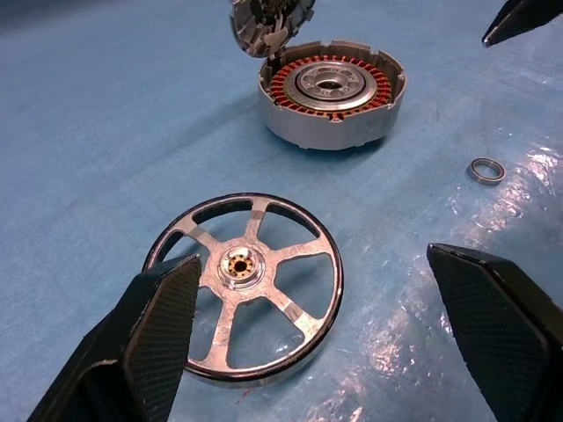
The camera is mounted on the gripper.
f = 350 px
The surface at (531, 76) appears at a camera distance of 254 millimetres.
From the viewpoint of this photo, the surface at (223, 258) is 141 millimetres away.
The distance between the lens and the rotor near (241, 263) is 141 millimetres.
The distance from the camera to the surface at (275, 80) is 206 millimetres.
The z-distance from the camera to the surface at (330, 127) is 186 millimetres.
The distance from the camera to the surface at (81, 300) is 152 millimetres.
